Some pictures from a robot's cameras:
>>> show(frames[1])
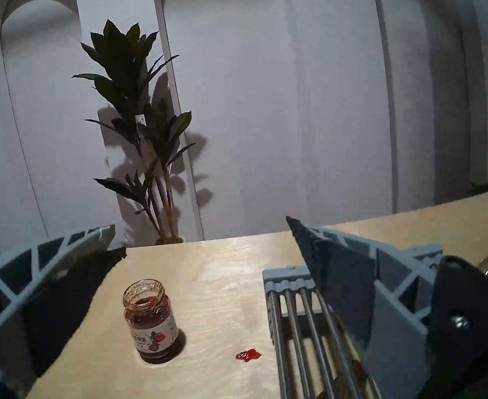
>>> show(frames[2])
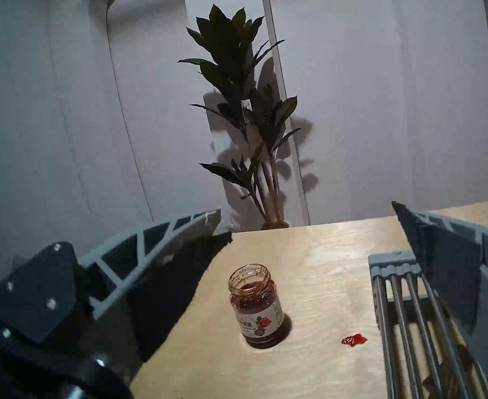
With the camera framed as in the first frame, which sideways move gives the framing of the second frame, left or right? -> left
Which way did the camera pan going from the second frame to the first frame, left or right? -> right
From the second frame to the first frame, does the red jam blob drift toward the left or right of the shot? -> left
